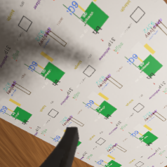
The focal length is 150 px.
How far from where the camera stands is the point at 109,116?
0.576 feet

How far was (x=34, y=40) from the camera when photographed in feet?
0.49

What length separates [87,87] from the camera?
162mm

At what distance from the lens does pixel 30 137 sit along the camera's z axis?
0.702ft

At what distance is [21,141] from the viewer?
0.22 m

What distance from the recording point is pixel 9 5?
5.45 inches

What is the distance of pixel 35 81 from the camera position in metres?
0.17

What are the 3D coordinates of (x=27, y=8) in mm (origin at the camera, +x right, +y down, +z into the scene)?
(-45, -65, 136)

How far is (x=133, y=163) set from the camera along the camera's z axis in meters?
0.21

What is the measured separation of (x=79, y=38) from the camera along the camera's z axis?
0.455ft

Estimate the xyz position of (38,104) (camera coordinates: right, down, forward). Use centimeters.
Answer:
(-4.7, 2.2, 18.5)
